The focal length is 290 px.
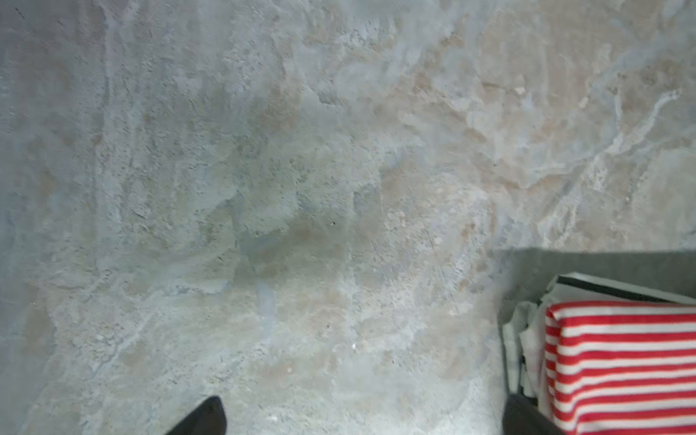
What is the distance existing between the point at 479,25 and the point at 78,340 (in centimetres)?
31.4

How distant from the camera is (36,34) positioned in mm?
184

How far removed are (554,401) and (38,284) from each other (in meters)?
0.296

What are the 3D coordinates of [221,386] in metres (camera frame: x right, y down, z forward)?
(-0.072, 0.090, 0.166)

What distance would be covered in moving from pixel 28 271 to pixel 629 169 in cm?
39.8

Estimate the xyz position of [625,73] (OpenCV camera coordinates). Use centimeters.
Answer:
(22.3, -10.7, 23.0)

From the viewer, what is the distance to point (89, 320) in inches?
6.43

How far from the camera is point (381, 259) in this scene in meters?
0.189

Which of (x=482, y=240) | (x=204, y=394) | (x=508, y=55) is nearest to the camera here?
(x=204, y=394)

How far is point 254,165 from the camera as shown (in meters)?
0.186

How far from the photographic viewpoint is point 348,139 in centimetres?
19.7

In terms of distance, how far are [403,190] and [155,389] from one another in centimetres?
18.1

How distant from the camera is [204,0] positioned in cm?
19.8

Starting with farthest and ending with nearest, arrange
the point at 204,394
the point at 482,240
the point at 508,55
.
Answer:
the point at 508,55 → the point at 482,240 → the point at 204,394

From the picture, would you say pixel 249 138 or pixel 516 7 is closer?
pixel 249 138

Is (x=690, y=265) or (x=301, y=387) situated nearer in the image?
(x=301, y=387)

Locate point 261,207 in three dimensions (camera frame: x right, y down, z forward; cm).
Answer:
(-5.2, -0.5, 18.3)

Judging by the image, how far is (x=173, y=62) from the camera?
7.48 inches

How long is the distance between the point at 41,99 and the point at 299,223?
0.506 ft

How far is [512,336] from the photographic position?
0.611ft

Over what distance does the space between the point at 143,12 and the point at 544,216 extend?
0.289m

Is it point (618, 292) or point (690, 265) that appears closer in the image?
point (618, 292)

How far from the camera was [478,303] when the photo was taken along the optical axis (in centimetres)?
19.2
